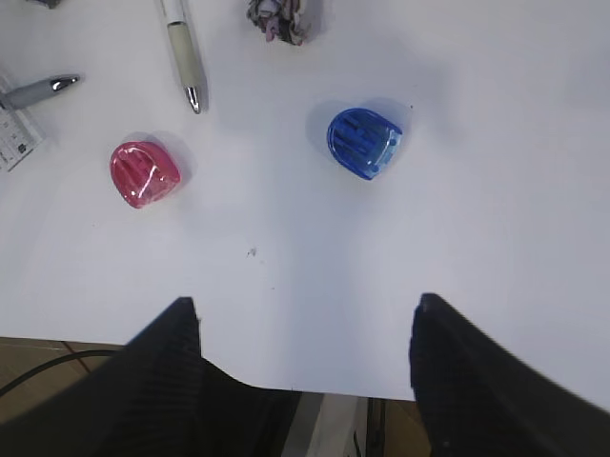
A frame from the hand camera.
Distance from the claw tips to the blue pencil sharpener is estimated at 17 centimeters.
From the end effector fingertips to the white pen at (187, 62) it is 22 centimeters.
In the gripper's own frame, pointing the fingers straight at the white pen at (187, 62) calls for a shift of 7 centimeters to the left and 4 centimeters up.
